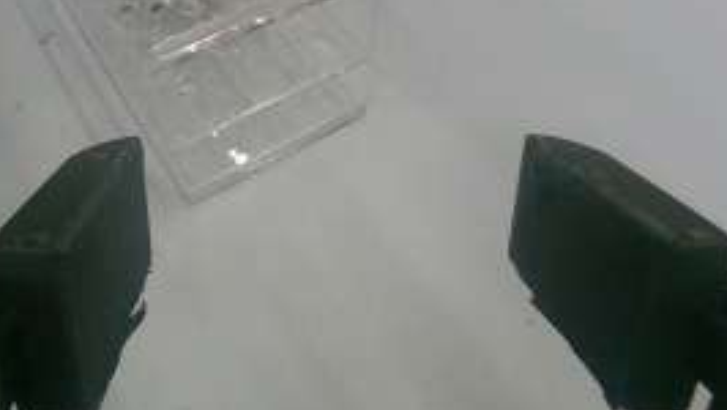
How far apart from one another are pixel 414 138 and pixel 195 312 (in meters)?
0.107

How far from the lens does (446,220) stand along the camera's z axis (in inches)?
8.63

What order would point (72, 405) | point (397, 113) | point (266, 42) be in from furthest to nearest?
1. point (397, 113)
2. point (266, 42)
3. point (72, 405)

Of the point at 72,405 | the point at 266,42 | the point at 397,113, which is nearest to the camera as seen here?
the point at 72,405

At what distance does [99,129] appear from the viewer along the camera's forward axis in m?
0.229

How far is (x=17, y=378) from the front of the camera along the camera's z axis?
6.8 centimetres

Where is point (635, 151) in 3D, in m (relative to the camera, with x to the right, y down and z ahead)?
(0.102, -0.021, 0.240)

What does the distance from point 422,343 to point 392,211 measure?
0.160ft

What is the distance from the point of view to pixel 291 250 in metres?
0.208

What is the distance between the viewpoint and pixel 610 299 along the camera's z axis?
0.276ft

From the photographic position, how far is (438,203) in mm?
222

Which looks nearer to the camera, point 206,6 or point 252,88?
point 206,6

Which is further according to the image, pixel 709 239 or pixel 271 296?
pixel 271 296

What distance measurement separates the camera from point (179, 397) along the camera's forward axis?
18.0cm

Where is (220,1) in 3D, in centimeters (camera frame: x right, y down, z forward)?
(-4.3, -6.1, 17.1)

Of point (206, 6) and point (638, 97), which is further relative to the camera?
point (638, 97)

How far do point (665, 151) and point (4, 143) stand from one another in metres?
0.259

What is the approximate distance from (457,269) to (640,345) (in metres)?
0.129

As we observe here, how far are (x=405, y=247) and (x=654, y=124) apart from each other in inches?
4.53

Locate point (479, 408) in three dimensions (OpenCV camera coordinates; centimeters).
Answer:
(3.4, 6.1, 18.6)

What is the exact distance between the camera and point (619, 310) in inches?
3.27

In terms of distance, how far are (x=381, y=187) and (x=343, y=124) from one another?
0.105ft

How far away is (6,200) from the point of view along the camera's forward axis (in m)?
0.210
